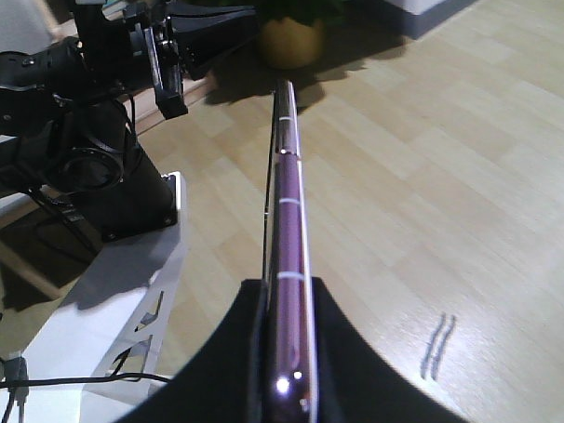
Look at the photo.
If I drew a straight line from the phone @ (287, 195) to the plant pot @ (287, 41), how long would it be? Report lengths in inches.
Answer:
71.1 in
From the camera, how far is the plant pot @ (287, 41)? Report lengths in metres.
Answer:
1.805 m
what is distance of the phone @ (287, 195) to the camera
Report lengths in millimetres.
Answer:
129 mm
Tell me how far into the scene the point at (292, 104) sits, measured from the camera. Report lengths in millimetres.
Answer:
179 mm
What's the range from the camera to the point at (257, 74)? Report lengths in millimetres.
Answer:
1958 mm
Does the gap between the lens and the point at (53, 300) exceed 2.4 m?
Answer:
No
